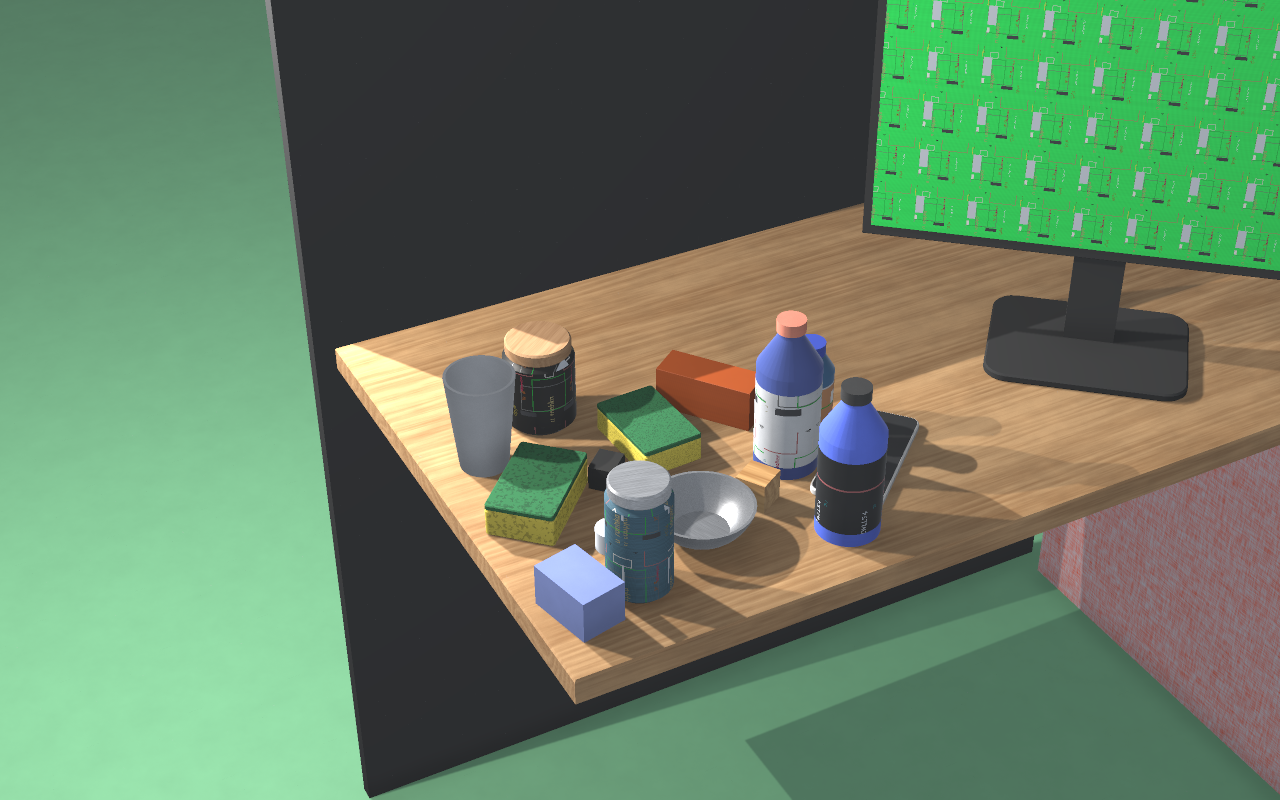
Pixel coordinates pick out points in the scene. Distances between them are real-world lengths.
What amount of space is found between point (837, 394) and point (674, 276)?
0.991 ft

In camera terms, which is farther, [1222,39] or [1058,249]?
[1058,249]

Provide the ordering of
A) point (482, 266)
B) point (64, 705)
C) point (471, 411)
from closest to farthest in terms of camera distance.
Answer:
point (471, 411) < point (482, 266) < point (64, 705)

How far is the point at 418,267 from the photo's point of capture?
2.222m

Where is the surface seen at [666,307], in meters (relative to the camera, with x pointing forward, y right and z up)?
(2.228, 0.031, 0.107)

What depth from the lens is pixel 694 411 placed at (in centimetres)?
204.5

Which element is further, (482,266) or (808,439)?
(482,266)

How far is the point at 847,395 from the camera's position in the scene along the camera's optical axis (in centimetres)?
179.1

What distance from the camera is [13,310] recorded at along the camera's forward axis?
3.671 metres

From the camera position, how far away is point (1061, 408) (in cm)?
205.7

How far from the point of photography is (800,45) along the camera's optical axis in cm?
231.8

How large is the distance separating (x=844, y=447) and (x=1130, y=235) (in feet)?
1.544

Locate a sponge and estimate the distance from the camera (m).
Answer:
[536, 493], 1.880 m

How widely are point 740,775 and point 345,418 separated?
0.799 meters

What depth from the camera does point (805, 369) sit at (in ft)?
6.198

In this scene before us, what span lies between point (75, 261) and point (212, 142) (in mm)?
540

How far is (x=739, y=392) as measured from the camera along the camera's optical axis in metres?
2.003

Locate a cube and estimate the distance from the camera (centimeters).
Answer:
[761, 483], 189.8 centimeters

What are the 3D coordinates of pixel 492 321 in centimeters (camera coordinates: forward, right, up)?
(220.5, -17.0, 9.0)
